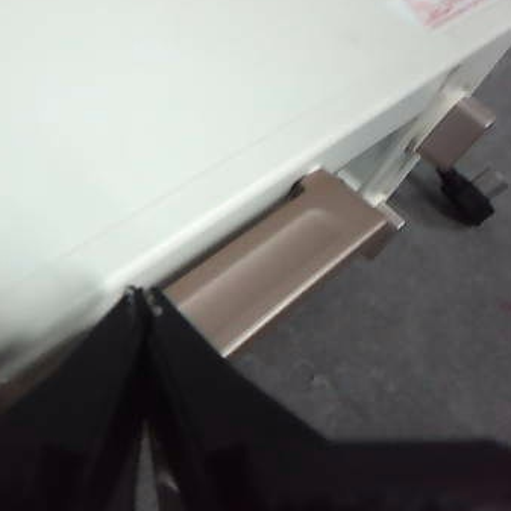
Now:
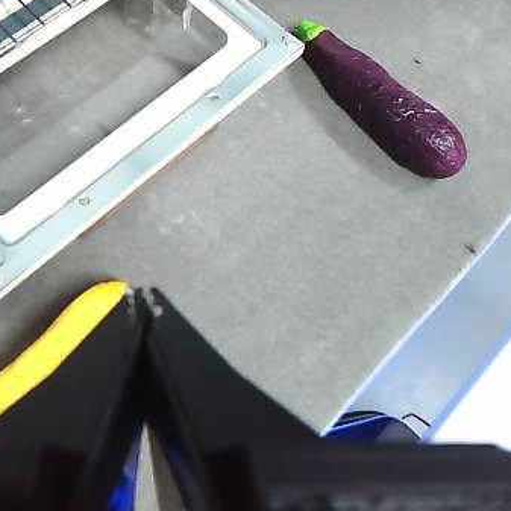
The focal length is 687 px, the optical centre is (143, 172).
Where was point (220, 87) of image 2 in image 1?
out of view
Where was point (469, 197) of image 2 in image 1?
out of view
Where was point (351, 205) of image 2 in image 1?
out of view
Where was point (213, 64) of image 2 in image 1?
out of view
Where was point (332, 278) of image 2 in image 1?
out of view
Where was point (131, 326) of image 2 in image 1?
on the gripper
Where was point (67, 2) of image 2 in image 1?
hidden
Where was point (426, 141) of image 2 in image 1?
out of view
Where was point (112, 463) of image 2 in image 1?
on the gripper
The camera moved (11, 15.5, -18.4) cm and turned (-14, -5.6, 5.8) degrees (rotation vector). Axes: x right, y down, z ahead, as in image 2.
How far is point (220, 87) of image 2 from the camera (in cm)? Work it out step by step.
Match in image 1: out of view, so can't triangulate
Estimated depth ~ 48.7 cm
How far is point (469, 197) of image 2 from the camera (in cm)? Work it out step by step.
Match in image 1: out of view, so can't triangulate
Estimated depth ~ 50.5 cm
